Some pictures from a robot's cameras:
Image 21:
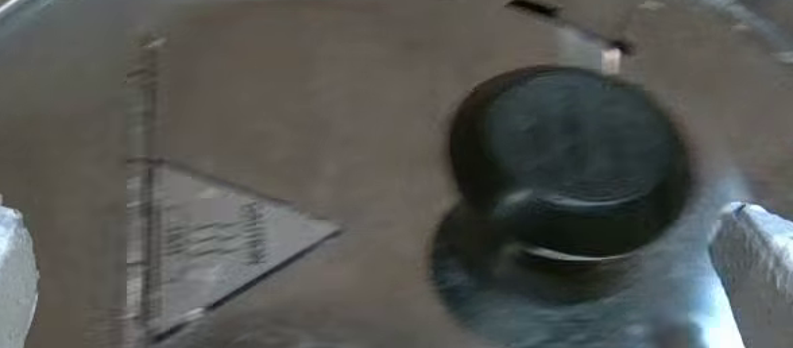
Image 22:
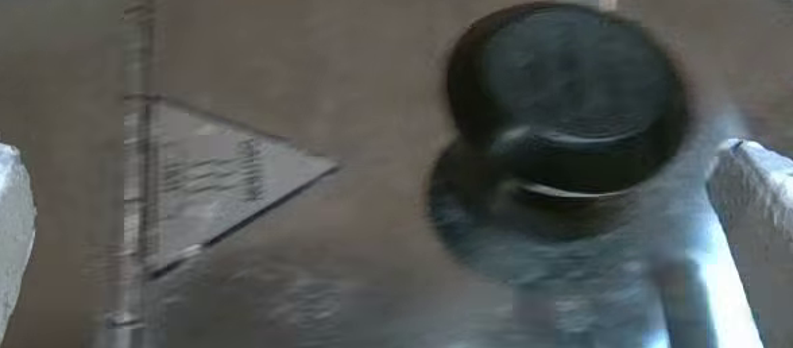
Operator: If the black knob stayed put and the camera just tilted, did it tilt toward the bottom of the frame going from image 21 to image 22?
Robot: yes
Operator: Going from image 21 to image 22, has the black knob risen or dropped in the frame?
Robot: risen
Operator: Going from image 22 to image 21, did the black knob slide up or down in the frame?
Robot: down
